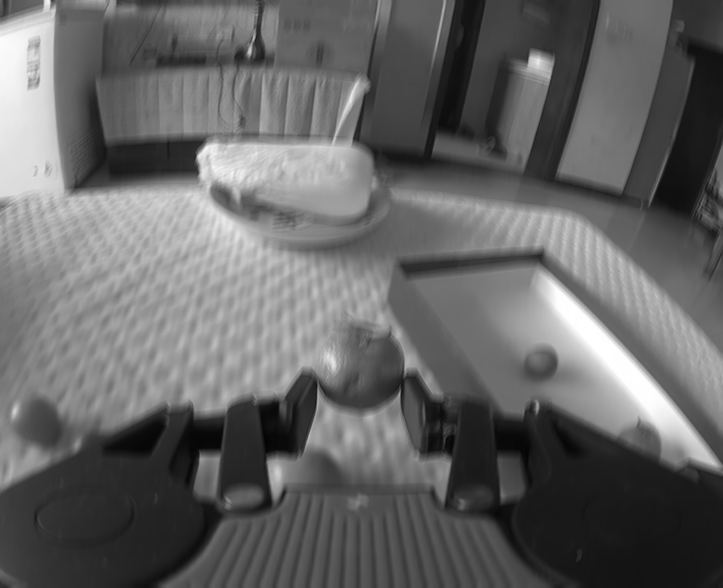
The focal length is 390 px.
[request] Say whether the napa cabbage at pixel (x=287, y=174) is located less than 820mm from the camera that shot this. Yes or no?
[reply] yes
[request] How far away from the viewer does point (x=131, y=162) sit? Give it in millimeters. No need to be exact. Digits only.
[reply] 1486
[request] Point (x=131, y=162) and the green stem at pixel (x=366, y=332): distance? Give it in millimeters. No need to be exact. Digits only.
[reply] 1811
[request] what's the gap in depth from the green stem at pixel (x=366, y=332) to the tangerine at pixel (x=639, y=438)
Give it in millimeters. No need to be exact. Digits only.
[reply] 44
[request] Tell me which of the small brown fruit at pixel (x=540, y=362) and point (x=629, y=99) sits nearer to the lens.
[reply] small brown fruit at pixel (x=540, y=362)
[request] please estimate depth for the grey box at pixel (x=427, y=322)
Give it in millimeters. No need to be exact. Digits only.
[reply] 257
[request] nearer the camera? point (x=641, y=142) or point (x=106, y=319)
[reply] point (x=106, y=319)
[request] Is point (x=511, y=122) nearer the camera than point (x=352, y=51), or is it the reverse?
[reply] point (x=352, y=51)
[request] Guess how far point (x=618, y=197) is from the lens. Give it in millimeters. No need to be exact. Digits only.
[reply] 2607
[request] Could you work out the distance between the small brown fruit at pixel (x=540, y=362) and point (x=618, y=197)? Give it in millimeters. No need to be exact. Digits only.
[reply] 3178
